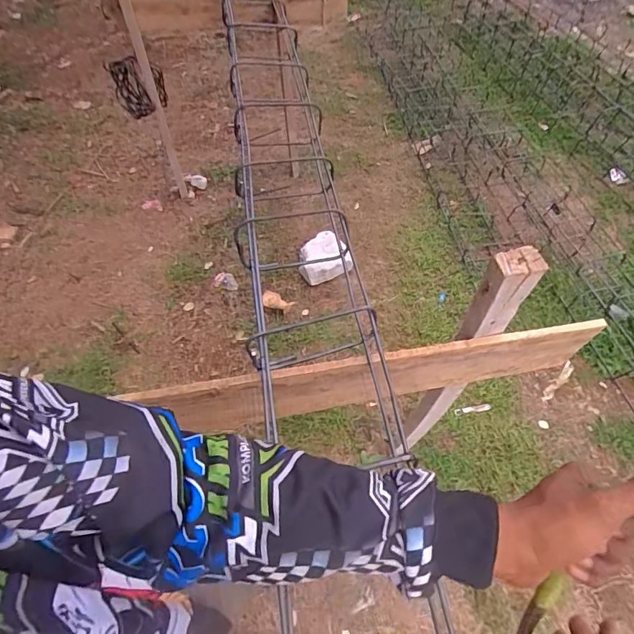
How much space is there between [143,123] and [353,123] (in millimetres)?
1119

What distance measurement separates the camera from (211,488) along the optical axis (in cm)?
30.8

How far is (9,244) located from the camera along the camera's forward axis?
1.84 m

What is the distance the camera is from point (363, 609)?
1157 millimetres

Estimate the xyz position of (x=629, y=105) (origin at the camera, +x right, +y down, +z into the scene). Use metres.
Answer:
(1.640, -1.114, 2.218)

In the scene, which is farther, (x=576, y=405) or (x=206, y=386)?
(x=576, y=405)

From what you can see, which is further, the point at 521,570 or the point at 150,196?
the point at 150,196

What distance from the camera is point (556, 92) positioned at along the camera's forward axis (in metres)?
2.35

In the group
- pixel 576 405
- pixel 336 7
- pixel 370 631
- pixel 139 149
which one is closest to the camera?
pixel 370 631

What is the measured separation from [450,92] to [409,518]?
8.393 feet

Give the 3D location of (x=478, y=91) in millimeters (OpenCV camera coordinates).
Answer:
(893, -1245, 2350)

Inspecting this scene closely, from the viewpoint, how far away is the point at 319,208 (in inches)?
81.03

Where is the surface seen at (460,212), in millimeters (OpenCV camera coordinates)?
(654, -477, 1964)

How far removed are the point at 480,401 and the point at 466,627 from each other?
2.096ft

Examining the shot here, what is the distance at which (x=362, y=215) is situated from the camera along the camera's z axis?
6.656 ft

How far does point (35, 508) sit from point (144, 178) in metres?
2.17

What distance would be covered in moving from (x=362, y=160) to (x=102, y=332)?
1429 millimetres

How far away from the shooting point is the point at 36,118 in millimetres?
2273

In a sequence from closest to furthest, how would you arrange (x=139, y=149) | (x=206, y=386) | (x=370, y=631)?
1. (x=206, y=386)
2. (x=370, y=631)
3. (x=139, y=149)

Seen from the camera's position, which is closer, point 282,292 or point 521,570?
point 521,570

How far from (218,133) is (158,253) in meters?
0.82

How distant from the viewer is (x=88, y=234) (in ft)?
6.10

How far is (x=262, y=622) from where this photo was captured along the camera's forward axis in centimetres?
113.8
